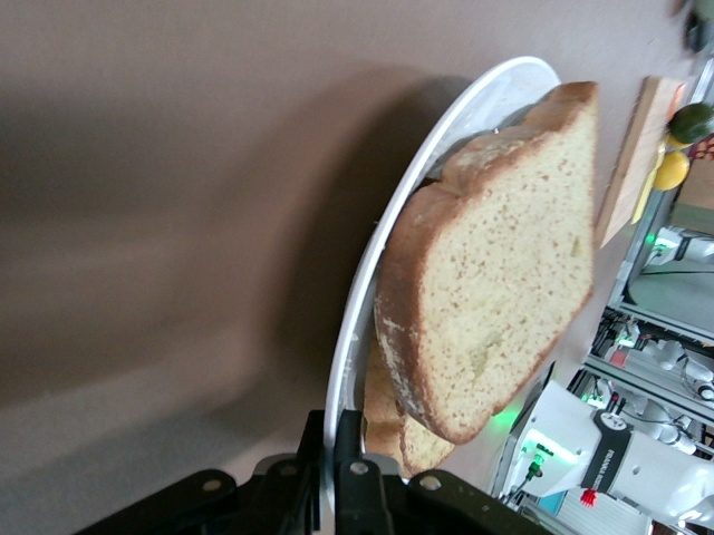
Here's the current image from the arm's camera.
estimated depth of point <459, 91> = 19.4 cm
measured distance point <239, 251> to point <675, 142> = 94.2 cm
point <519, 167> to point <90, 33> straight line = 12.6 cm
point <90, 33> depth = 8.2 cm
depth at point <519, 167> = 14.9 cm
